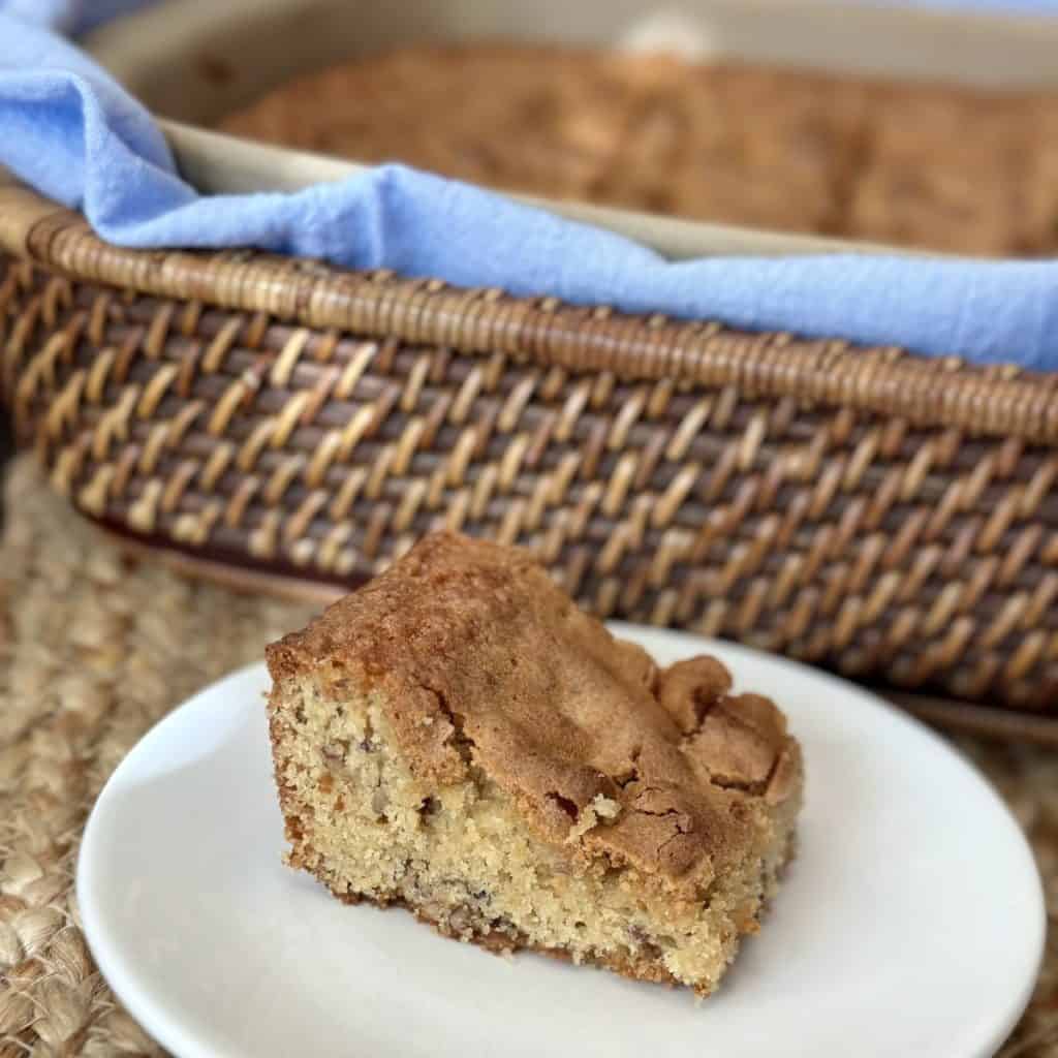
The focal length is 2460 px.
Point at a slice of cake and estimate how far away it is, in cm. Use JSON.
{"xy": [530, 768], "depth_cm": 33.9}
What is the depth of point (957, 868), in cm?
36.4
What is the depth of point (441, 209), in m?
0.405
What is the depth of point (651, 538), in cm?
41.3
